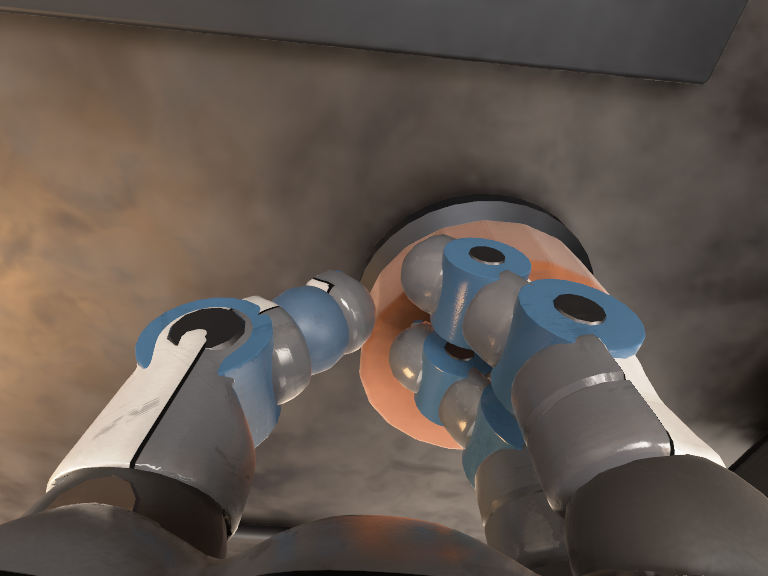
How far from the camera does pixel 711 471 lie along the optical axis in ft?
0.146

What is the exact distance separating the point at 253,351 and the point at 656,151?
0.539ft

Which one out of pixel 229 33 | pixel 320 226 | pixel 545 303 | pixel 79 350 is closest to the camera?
pixel 545 303

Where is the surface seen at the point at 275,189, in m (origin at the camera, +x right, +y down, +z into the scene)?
(-0.046, -0.042, 0.157)

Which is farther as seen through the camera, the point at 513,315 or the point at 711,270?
the point at 711,270

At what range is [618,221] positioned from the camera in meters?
0.161

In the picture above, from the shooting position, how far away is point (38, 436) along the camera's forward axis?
0.258 meters

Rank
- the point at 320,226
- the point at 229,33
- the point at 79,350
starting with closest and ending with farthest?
the point at 229,33 → the point at 320,226 → the point at 79,350

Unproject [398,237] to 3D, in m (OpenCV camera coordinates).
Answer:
(0.006, -0.021, 0.153)

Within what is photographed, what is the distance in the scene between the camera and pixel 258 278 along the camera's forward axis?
18.2cm

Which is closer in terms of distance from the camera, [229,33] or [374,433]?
[229,33]

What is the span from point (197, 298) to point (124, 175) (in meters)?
0.064

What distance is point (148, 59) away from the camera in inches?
5.19

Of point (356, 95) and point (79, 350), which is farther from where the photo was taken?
point (79, 350)

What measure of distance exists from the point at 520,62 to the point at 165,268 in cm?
17.5

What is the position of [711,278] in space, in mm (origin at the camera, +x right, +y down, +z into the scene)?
(156, -5, 176)

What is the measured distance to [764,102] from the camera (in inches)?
5.30

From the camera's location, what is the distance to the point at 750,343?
7.76 inches

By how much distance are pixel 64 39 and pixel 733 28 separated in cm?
22.2

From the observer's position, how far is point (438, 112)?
0.139 m

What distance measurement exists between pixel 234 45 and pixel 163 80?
0.100ft

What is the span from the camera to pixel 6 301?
0.193m

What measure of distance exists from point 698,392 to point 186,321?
0.273 metres
